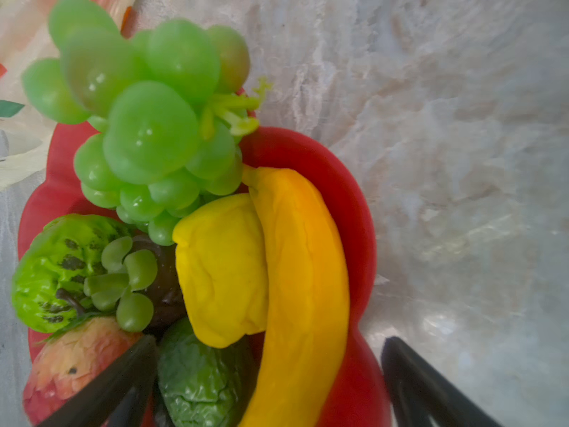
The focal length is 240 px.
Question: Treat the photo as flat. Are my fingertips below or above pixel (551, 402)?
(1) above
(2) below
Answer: 1

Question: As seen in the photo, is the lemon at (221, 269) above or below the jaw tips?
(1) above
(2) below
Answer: 1

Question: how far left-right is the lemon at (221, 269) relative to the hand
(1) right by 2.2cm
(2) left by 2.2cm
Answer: 2

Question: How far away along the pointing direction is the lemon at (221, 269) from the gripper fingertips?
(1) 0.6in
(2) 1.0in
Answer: 1

